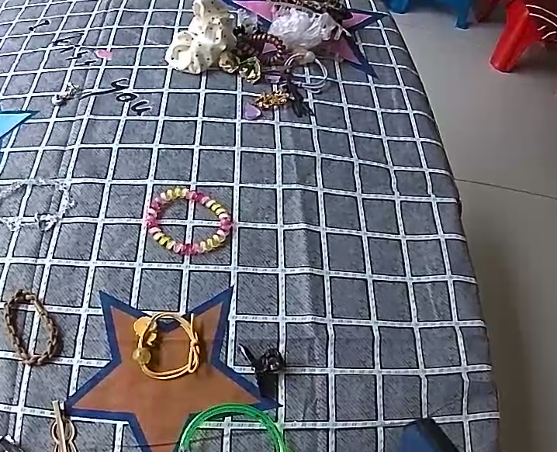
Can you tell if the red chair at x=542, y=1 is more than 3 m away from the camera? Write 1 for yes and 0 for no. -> 0
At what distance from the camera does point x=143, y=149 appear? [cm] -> Roughly 44.9 cm.
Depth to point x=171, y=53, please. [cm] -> 51.5 cm or so.
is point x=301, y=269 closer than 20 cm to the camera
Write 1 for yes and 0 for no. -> 0
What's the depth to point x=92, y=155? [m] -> Roughly 0.437 m.
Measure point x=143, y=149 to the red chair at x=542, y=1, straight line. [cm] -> Approximately 161.9 cm.
